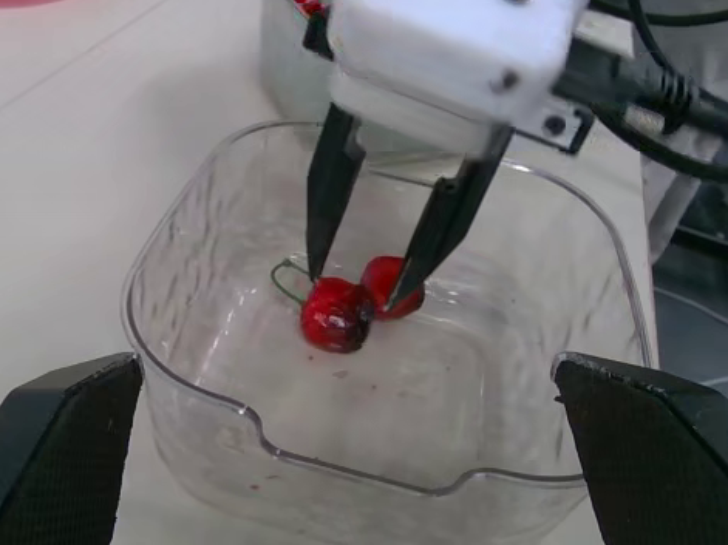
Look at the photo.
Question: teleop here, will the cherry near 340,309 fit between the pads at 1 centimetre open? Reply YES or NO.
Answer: NO

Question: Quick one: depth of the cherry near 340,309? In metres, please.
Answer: 0.252 metres

